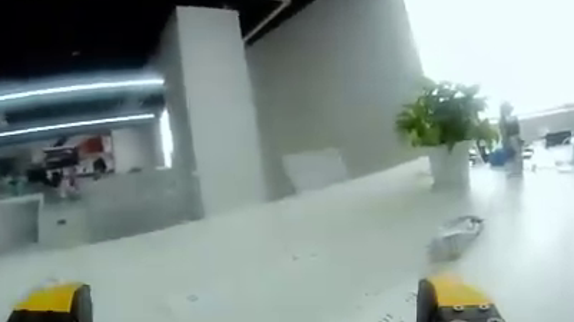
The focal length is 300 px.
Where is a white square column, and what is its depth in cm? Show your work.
Pixel: (201, 62)
Opposite edges: (169, 115), (252, 102)
Size in pixels = √((252 - 169)² + (115 - 102)²) = 84 px
Physical size ≈ 86.3 cm
Distance = focal length × physical size / size in pixels = 300 × 86.3 / 84 = 308.2 cm
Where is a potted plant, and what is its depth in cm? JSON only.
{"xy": [443, 122], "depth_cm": 75.2}
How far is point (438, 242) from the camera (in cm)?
35.7
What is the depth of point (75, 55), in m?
3.34
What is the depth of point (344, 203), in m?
0.87
